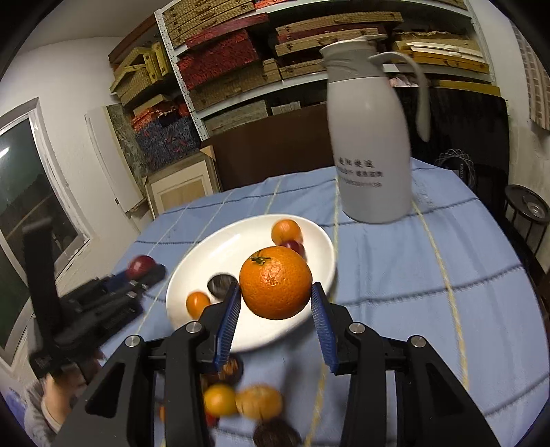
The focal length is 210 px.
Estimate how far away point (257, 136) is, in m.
1.057
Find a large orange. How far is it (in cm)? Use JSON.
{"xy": [275, 280], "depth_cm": 11.7}
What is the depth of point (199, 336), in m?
0.071
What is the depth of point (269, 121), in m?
1.003
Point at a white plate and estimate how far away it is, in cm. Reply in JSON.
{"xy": [224, 252], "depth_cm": 37.6}
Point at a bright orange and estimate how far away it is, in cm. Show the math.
Location: (285, 230)
Edge pixels: (271, 233), (300, 230)
Apparent size = √((300 - 271)² + (233 - 230)²) = 29 px
Real size ≈ 4.5 cm
Depth = focal length · real size / apparent size = 210 · 4.5 / 29 = 32.6 cm
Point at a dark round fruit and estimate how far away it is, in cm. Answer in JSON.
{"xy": [140, 264], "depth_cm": 19.4}
